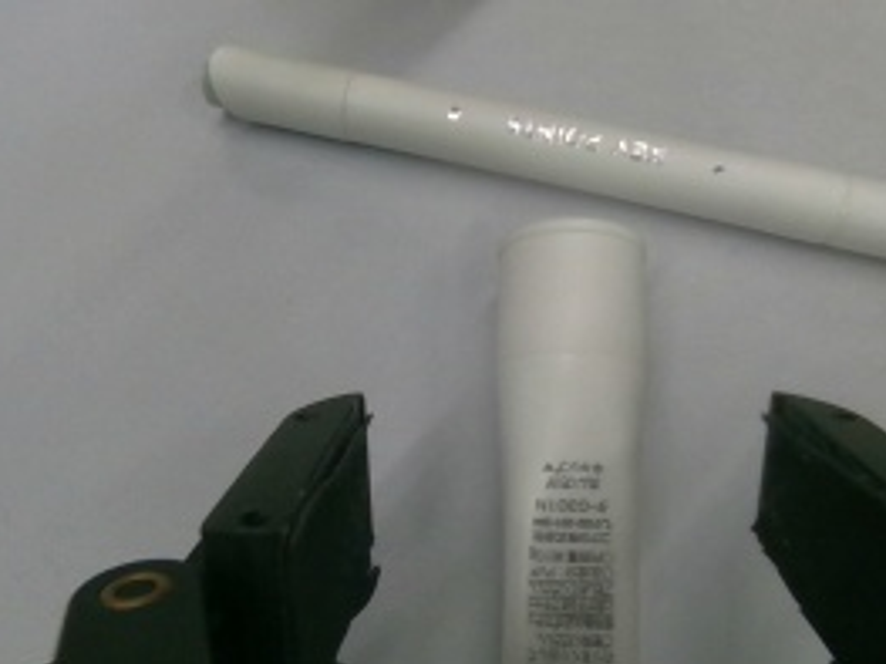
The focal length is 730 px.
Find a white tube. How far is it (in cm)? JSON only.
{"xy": [571, 298], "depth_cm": 11.0}
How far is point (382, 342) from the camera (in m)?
0.133
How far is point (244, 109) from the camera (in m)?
0.136
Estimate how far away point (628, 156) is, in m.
0.128
